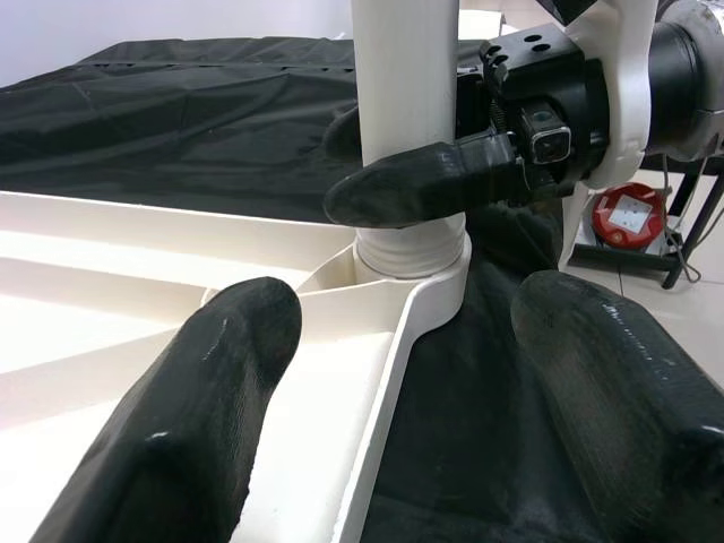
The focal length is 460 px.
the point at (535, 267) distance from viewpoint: 226 millimeters
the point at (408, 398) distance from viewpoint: 176 millimeters
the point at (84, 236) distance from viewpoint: 257 millimeters
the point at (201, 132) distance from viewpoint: 330 millimeters
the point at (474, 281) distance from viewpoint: 220 millimeters
